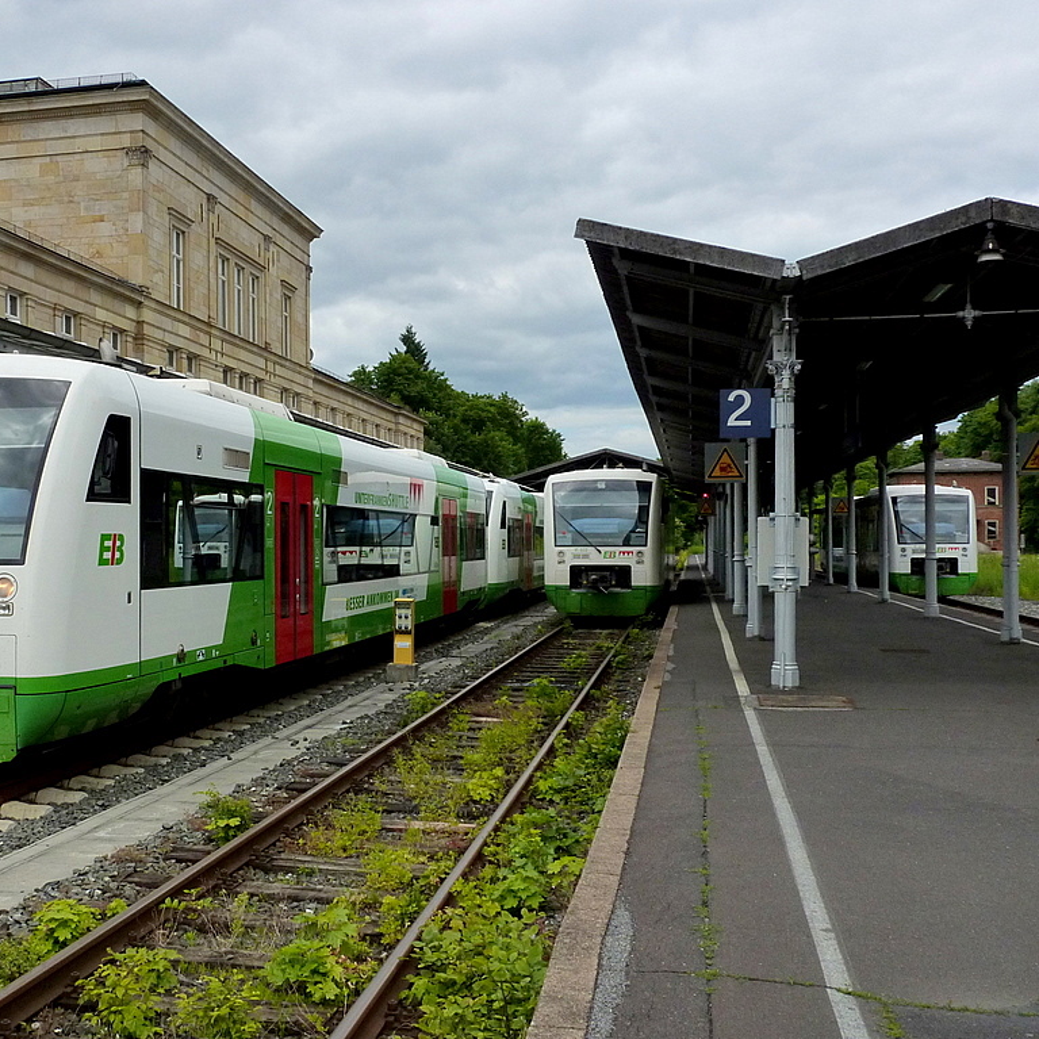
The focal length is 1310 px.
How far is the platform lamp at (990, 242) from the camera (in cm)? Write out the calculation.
Edges: (993, 225), (979, 264)
Real size ≈ 37.5 cm
Apparent size = sqrt((993 - 979)^2 + (264 - 225)^2) = 41 px
Depth = focal length * real size / apparent size = 1310 * 37.5 / 41 = 1198.2 cm
